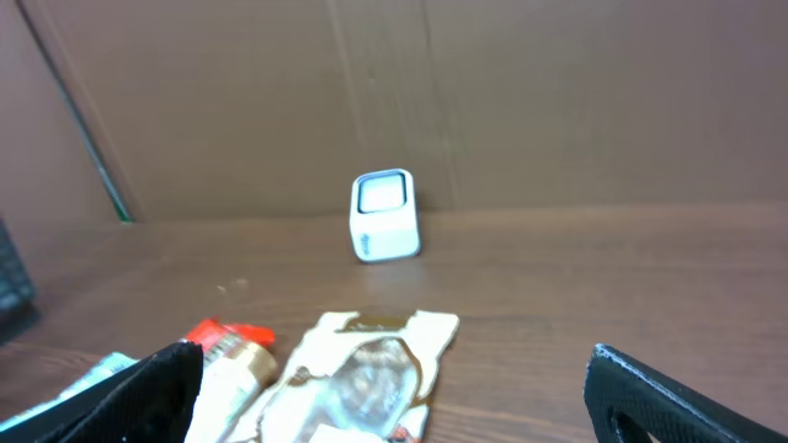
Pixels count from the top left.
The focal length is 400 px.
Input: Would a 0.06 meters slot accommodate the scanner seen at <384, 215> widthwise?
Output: Nope
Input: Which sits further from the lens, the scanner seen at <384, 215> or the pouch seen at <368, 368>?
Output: The scanner, it's more distant.
